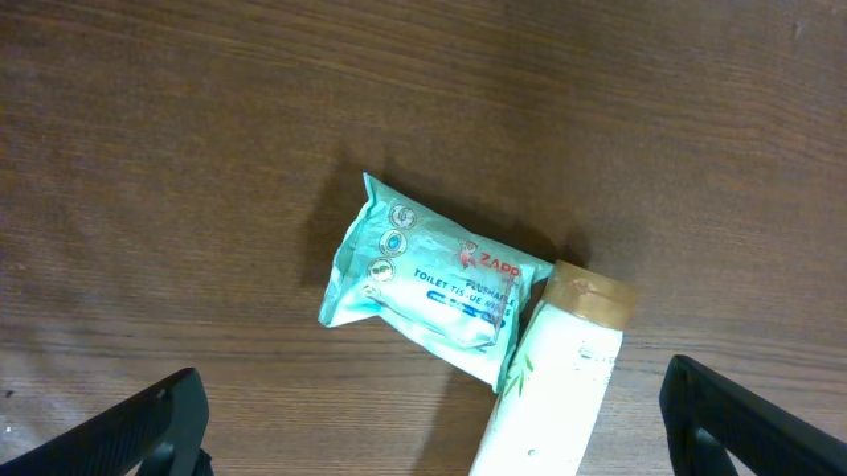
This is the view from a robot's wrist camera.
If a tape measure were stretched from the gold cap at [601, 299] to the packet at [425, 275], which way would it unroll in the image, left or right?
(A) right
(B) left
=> B
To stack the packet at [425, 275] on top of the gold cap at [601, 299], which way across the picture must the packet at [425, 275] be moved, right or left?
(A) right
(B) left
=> A
